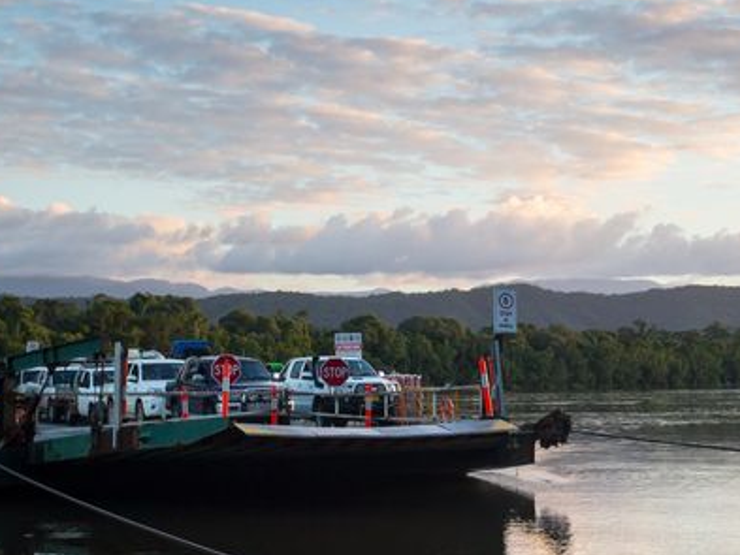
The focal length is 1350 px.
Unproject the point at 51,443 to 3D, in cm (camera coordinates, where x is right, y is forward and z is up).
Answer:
(-635, 2799, -337)

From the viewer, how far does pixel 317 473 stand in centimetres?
2718

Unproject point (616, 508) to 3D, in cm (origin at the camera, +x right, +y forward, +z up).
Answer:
(466, 2505, -439)

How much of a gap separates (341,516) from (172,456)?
11.4 feet

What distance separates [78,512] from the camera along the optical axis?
87.2 ft

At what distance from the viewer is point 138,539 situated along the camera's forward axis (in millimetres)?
21490

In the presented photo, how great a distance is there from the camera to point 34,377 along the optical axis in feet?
159

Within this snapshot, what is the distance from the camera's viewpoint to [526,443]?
98.3ft

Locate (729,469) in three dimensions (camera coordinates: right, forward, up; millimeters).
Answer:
(9441, 34517, -5061)

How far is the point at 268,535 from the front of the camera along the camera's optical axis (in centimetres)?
2177

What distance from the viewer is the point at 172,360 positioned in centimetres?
3668

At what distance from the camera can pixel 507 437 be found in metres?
29.2

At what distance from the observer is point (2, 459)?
28.2 metres

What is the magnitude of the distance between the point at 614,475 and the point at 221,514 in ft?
39.4
